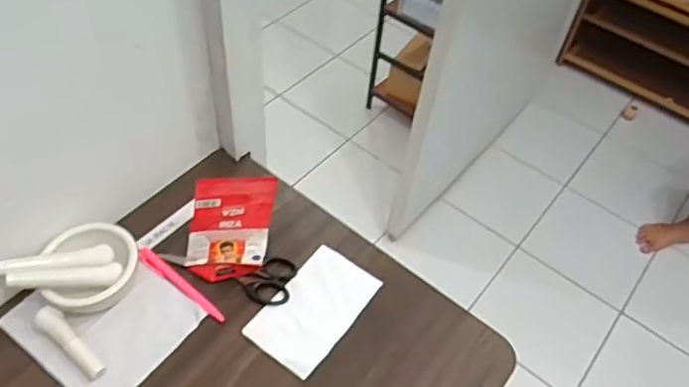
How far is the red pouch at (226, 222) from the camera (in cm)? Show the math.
Edge pixels: (229, 177), (229, 279)
Real size: about 10.9 cm
Size in the image = 279 - 177 = 102 px
Focal length: about 580 px
Distance from the camera = focal length * real size / size in the image = 580 * 10.9 / 102 = 62.0 cm
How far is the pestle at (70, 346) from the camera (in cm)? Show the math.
Edge pixels: (39, 309), (103, 373)
Real size: about 9.0 cm
Size in the image = sqrt((103 - 39)^2 + (373 - 309)^2) = 91 px
Distance from the camera = focal length * real size / size in the image = 580 * 9.0 / 91 = 57.4 cm
